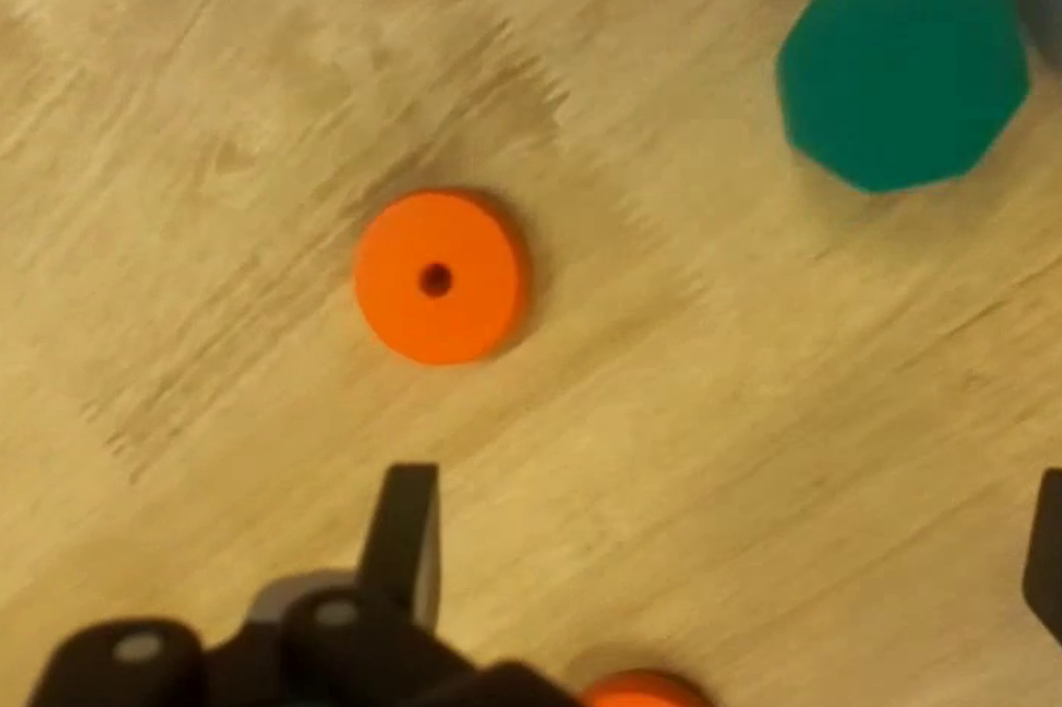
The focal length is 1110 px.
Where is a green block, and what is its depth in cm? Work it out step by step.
Location: (901, 61)
Edges: (809, 5), (997, 137)
Apparent size = sqrt((997 - 809)^2 + (137 - 5)^2) = 230 px
True size ≈ 3.7 cm
Distance = focal length * true size / apparent size = 1110 * 3.7 / 230 = 17.9 cm
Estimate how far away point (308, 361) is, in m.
0.249
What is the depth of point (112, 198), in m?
0.251
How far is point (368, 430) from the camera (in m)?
0.249
